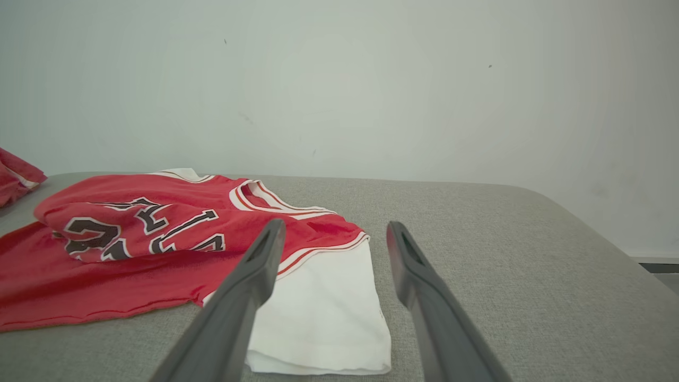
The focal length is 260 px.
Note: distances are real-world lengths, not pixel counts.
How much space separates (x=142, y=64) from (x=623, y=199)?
1.280 metres

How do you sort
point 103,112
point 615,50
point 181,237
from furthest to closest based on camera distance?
point 103,112, point 615,50, point 181,237

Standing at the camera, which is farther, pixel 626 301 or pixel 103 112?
pixel 103 112

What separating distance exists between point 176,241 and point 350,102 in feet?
1.593

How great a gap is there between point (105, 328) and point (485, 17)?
743 mm

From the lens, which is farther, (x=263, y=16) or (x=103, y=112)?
(x=103, y=112)

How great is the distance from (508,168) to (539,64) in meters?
0.240

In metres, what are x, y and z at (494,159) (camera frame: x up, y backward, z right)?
(0.071, -0.643, 0.383)

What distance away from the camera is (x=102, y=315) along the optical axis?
0.689 feet

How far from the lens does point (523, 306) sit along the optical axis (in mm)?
231

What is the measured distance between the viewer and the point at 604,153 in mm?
617

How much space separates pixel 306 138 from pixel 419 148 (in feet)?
0.922

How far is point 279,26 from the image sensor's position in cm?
55.3

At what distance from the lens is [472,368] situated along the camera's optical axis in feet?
0.179

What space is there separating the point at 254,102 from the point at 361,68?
0.864 feet

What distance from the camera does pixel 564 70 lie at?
0.547 meters

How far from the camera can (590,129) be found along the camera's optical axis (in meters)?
0.595

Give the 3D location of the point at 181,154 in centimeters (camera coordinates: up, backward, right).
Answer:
(9.1, -69.4, -42.3)

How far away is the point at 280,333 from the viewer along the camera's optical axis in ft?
0.676

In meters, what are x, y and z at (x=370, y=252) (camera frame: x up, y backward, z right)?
(-0.066, -0.264, 0.031)

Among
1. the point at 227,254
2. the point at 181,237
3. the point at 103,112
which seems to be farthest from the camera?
the point at 103,112

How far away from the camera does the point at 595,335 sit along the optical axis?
209mm
